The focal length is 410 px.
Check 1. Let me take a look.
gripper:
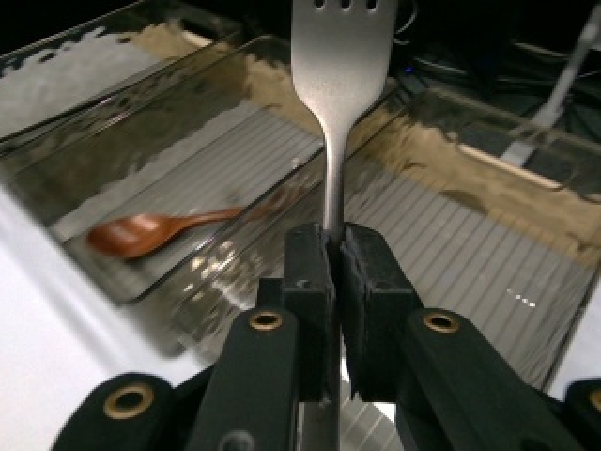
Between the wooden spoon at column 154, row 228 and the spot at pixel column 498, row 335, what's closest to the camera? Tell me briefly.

Looks like the spot at pixel column 498, row 335.

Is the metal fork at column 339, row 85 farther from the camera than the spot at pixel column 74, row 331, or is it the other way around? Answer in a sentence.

The spot at pixel column 74, row 331 is further away.

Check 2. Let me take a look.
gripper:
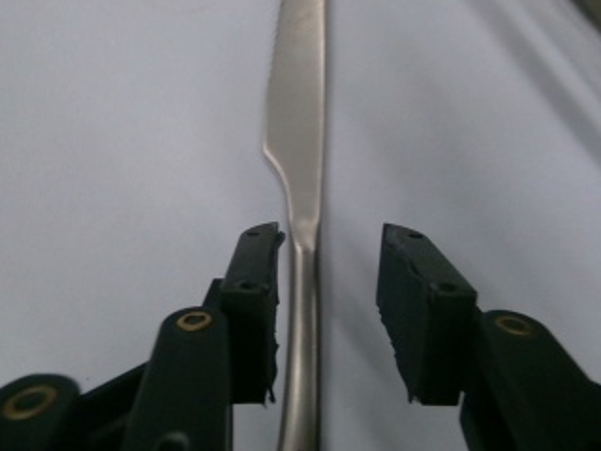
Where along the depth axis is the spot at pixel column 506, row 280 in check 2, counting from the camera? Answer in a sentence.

It's roughly 135 mm from the lens.

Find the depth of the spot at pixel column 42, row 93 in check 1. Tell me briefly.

427 mm from the camera.

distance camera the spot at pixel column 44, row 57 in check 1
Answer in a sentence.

It's 412 mm away.

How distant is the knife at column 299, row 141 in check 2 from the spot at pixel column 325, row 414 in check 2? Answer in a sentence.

The distance is about 95 mm.

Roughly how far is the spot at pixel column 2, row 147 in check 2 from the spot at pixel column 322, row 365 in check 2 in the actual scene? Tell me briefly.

Looks like 140 mm.

